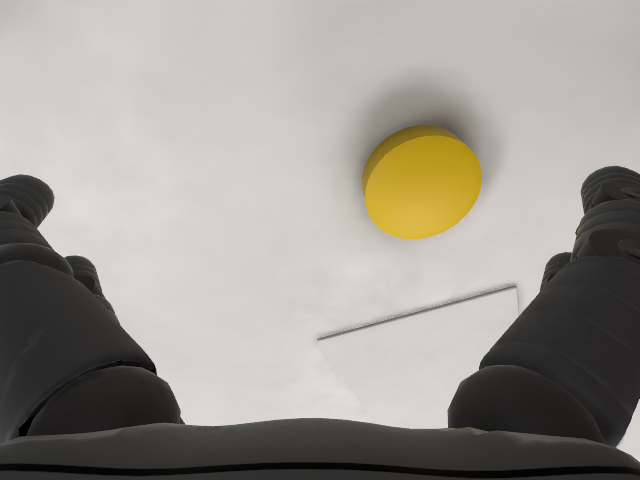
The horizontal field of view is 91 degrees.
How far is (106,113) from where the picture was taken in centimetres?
20.0

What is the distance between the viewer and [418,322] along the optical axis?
312mm

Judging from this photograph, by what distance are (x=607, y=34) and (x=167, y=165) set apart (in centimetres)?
27.9

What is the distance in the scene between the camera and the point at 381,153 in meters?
0.199

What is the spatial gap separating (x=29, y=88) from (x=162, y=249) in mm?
132

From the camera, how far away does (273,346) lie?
1.121 feet

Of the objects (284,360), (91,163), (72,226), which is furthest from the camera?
(284,360)

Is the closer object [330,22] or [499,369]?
[499,369]

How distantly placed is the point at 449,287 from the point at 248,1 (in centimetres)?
26.3

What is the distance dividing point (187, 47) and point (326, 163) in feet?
0.348

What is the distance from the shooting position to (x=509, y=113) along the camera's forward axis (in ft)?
0.653

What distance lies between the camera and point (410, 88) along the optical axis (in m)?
0.191

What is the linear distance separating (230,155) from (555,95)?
0.211 metres

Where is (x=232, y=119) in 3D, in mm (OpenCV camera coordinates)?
(-57, -78, 202)

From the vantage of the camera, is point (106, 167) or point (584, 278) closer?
point (584, 278)

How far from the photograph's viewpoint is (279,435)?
36 millimetres

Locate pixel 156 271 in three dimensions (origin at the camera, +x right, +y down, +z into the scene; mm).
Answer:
(-146, 28, 278)

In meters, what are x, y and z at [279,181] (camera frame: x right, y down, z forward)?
(-0.029, -0.043, 0.227)

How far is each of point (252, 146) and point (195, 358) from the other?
26.3 centimetres

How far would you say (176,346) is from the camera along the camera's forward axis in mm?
342

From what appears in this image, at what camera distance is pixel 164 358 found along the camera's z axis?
35.5 centimetres

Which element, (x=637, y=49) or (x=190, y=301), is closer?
(x=637, y=49)

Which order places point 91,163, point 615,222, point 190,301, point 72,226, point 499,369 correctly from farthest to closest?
1. point 190,301
2. point 72,226
3. point 91,163
4. point 615,222
5. point 499,369
